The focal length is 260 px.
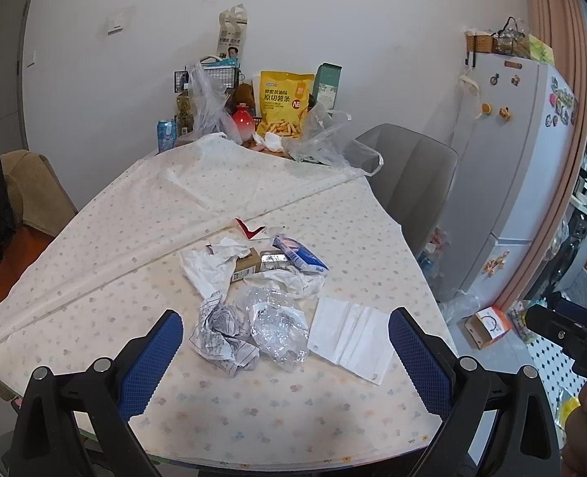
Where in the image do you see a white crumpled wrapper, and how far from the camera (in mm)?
[207,264], 293 mm

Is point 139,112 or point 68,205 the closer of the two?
point 68,205

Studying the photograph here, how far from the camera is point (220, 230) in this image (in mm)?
421

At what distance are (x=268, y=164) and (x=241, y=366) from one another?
55.4 centimetres

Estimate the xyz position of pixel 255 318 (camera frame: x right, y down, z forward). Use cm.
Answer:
(-3.6, 7.7, 23.7)

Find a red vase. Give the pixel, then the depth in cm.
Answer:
(242, 123), 83.0 cm

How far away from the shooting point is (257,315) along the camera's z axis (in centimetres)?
24.0

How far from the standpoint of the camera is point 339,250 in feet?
1.377

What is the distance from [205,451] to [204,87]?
2.993ft

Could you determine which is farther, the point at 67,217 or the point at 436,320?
the point at 67,217

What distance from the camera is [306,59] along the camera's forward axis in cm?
93.2

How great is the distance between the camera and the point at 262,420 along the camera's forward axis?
190mm

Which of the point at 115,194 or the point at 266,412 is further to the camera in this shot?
the point at 115,194

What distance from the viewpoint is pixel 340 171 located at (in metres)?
0.681

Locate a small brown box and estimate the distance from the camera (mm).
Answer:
(244,264), 318 mm

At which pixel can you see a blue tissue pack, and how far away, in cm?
(299, 256), 32.7 cm

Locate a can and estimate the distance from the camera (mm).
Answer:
[165,135], 695 mm

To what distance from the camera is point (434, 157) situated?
0.763 meters

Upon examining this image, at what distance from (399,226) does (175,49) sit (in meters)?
1.169

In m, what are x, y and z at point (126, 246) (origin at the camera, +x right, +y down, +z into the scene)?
(-0.268, 0.013, 0.350)

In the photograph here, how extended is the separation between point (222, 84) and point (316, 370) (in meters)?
0.841

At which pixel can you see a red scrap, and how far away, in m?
(250, 235), 0.414 m

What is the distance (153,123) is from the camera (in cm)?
102.3
